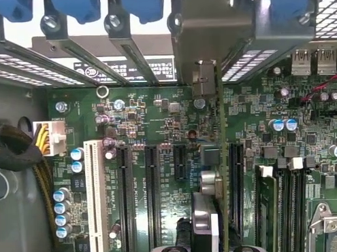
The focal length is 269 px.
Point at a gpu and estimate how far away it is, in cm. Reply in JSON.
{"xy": [208, 204], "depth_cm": 12.8}
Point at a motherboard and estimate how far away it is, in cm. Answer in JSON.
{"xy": [144, 116], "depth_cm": 19.5}
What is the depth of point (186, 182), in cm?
20.0
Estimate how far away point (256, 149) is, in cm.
19.9
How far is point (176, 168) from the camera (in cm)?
19.2
